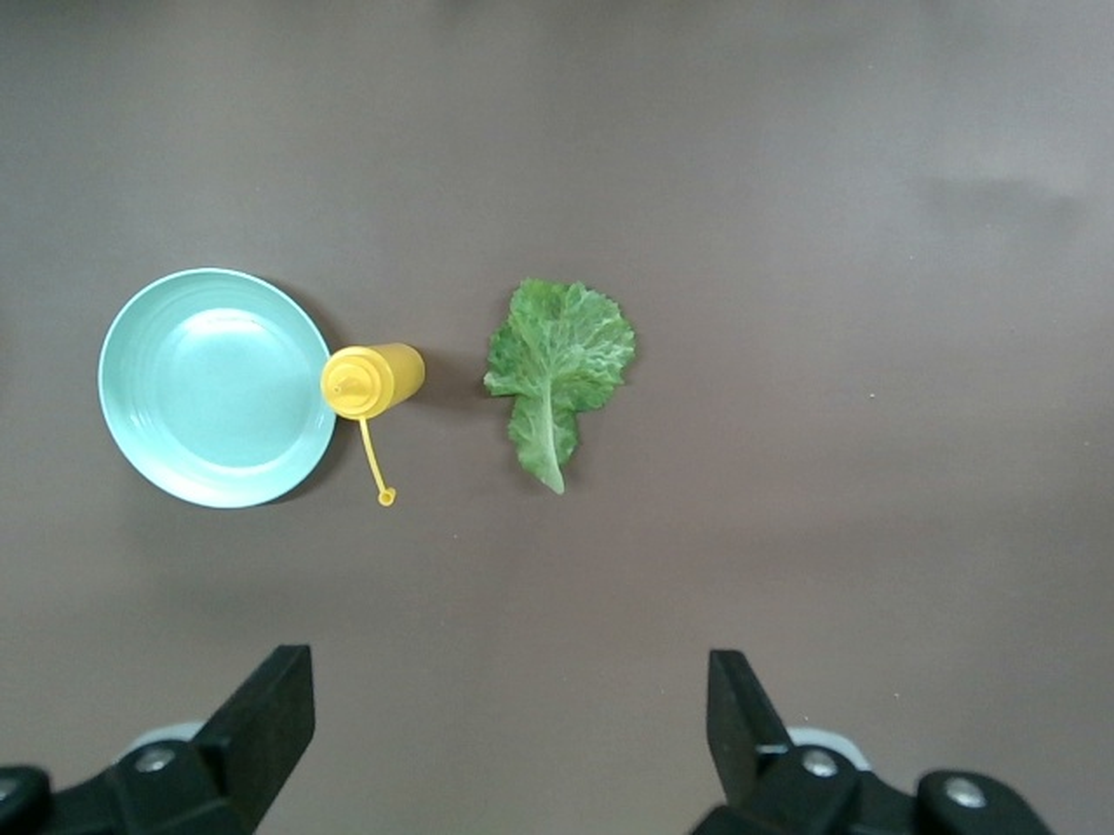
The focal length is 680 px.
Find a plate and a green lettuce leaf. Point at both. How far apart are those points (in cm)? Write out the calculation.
Plate: pixel (214, 407), depth ≈ 57.4 cm
Green lettuce leaf: pixel (563, 348), depth ≈ 55.1 cm
Gap in the image plane ≈ 30.2 cm
Depth gap = 57.4 − 55.1 = 2.3 cm
Distance = √(gap in the image plane² + depth gap²) = √(30.2² + 2.3²) = 30.3 cm
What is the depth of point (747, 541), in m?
0.597
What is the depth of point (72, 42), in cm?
53.6
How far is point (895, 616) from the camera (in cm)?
60.6
